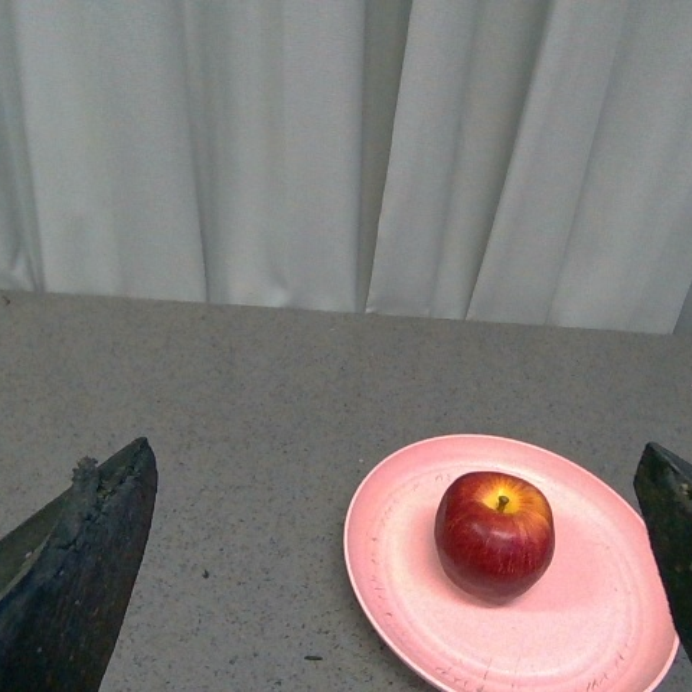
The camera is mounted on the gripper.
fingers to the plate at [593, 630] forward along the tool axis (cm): 15
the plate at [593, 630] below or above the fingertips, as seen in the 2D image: below
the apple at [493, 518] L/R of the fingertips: right
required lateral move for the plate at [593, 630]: right
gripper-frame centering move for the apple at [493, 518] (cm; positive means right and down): (9, 20)
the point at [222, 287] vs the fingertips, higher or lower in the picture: higher
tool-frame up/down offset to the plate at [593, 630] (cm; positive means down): 28
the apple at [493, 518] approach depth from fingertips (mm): 183
